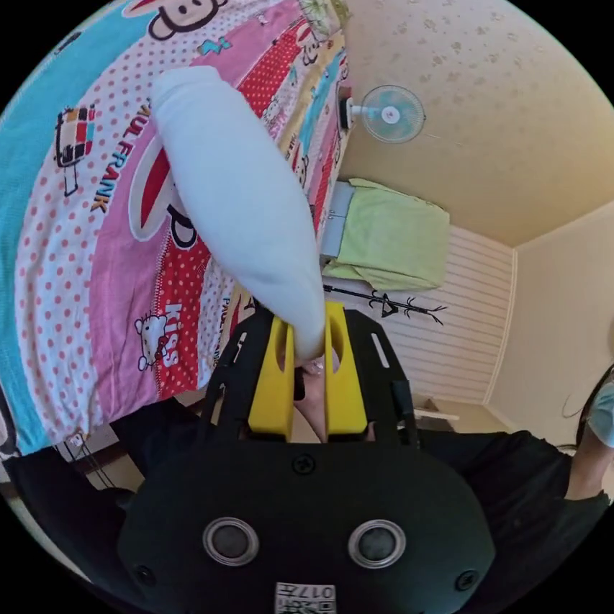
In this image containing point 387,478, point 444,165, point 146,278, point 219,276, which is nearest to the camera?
point 387,478

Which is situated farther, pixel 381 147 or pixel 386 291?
pixel 386 291

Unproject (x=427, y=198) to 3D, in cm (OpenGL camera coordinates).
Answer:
(111.9, 102.1, -154.7)

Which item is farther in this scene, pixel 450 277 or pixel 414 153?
pixel 450 277

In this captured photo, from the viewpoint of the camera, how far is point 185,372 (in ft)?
0.966

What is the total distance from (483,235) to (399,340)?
157.1 cm

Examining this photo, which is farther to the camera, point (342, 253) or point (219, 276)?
point (342, 253)

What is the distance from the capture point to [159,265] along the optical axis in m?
0.228

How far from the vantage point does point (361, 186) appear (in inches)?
62.42

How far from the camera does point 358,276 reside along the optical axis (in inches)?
70.99

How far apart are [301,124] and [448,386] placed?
2.477 metres

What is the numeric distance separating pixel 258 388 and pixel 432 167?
180.2 cm

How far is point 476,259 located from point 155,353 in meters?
2.562

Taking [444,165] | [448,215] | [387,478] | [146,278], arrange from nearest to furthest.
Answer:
[387,478] → [146,278] → [444,165] → [448,215]

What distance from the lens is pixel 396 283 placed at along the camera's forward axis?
171.9 cm

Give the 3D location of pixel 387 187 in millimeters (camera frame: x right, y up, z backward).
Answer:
(718, 1076, -1561)

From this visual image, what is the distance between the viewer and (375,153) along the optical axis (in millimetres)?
1219

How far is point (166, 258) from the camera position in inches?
9.31

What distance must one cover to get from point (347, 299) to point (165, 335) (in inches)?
75.26

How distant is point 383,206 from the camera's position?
158.2 cm

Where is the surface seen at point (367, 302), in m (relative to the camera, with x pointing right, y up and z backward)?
(0.610, 0.044, -1.997)

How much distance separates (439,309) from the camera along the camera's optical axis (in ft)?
5.863

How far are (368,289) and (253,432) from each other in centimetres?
199.9
